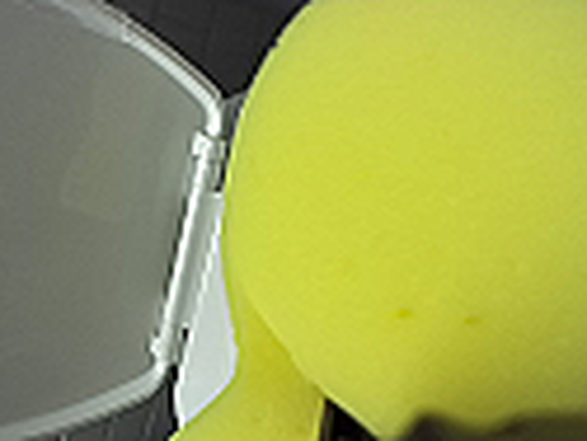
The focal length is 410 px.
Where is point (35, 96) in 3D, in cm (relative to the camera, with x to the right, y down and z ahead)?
(-18.5, -8.9, 29.6)

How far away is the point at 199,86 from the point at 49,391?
0.291m

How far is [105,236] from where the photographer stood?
34.4 cm

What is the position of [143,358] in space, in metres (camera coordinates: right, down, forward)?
(-0.142, 0.132, 0.389)

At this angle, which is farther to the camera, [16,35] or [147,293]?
[147,293]

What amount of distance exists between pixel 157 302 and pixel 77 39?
224mm

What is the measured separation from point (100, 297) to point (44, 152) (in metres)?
0.128

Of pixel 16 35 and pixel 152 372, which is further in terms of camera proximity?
pixel 152 372

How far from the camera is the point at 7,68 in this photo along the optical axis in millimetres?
283

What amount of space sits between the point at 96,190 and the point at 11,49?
111mm

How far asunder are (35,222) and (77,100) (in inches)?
3.93

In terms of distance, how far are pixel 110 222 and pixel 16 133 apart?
9.2 cm

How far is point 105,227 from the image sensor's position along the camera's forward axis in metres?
0.342

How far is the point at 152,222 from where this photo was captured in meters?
0.357

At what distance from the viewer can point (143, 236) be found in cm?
35.6

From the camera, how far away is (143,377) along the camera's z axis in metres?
0.390

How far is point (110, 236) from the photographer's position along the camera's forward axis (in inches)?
13.62

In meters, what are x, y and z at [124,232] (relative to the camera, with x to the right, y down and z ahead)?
(-0.143, 0.010, 0.349)

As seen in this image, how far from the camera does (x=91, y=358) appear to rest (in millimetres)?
365

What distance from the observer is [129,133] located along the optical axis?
331 millimetres
